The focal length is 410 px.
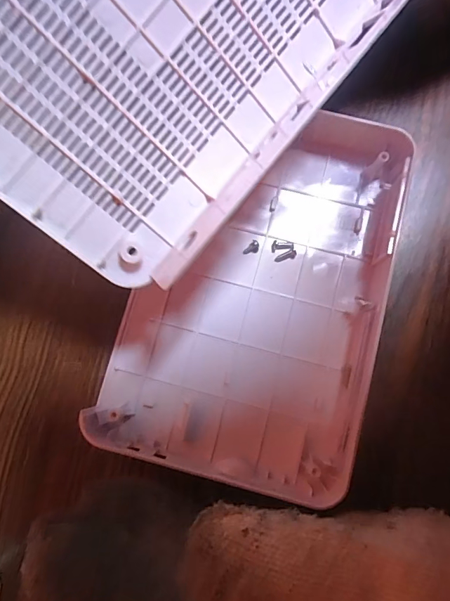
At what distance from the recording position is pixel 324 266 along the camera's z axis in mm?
212

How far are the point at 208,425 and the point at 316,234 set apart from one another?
0.112 m

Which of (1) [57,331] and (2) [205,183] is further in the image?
(1) [57,331]

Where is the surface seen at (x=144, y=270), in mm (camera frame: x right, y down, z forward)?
(-31, -12, 158)

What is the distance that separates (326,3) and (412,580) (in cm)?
19.3

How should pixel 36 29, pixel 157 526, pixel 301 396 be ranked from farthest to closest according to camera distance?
pixel 301 396, pixel 157 526, pixel 36 29

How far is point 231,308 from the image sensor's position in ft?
0.684

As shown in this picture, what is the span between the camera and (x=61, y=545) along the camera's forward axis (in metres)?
0.125

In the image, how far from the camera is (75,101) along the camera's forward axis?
5.39 inches

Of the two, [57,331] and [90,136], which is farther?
[57,331]

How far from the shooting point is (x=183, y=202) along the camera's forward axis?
0.158 m

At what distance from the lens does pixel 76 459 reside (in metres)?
0.191

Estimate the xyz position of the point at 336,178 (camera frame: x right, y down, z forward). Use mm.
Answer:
(61, -66, 221)

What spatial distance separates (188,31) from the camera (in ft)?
0.469

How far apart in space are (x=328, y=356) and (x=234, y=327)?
49 millimetres

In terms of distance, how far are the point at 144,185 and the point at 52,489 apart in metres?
0.143

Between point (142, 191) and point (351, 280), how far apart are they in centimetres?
11.7

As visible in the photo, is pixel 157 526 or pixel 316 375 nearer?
pixel 157 526

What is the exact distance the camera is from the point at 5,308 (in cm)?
21.0

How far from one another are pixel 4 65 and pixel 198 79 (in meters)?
0.063

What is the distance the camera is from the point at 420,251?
0.709 feet

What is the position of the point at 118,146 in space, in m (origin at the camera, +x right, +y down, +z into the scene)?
(-0.038, -0.055, 0.145)

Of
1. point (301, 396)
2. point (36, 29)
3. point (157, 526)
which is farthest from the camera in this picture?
point (301, 396)
